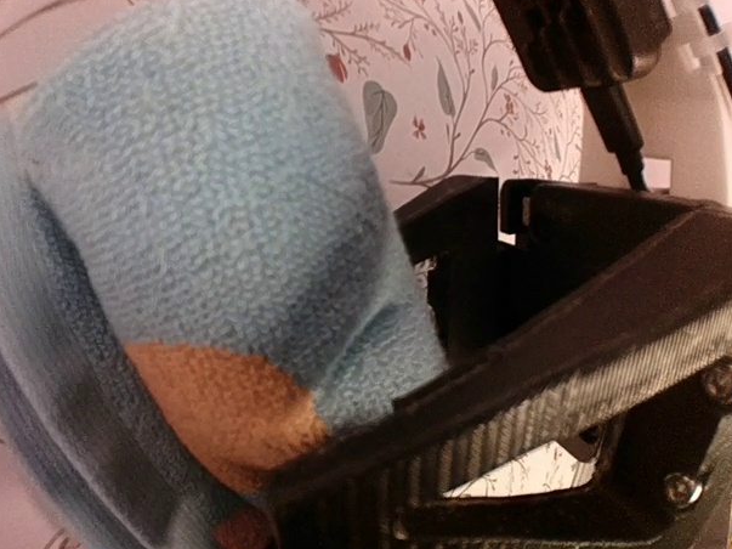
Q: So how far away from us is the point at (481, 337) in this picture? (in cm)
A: About 13.0 centimeters.
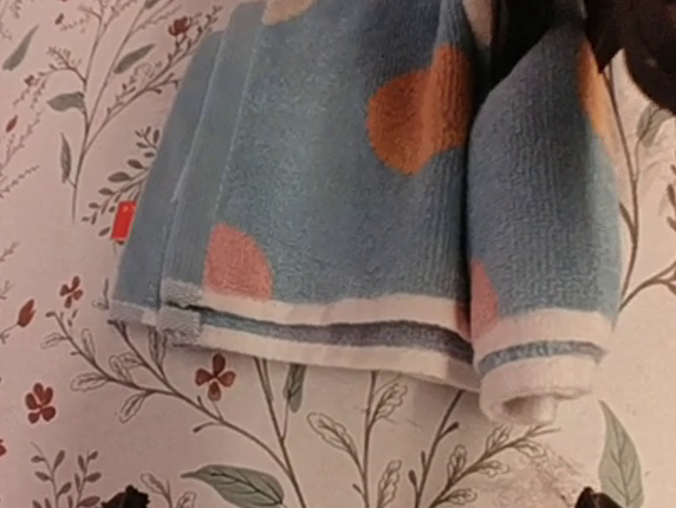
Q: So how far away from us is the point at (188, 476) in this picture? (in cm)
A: About 16.9 centimeters.
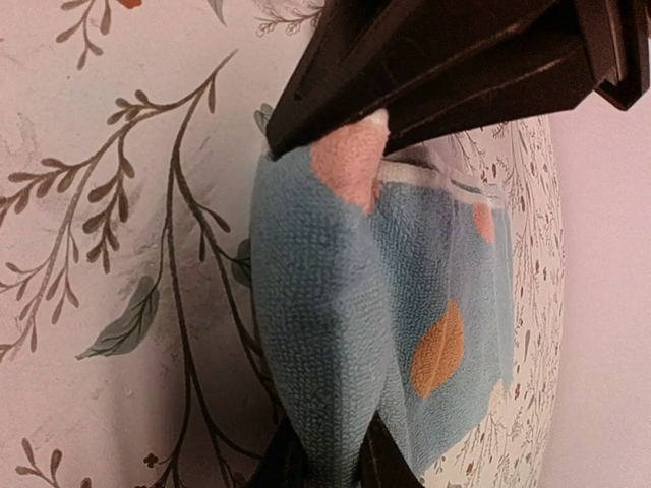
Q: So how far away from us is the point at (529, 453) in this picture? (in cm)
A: About 32.1 centimeters.
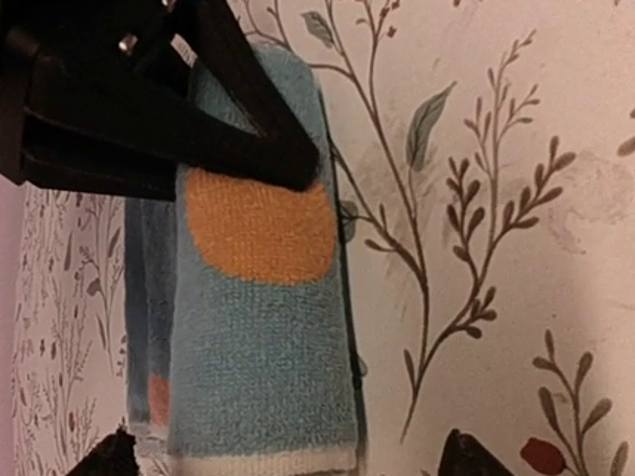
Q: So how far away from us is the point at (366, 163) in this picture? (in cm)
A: About 15.3 centimeters.
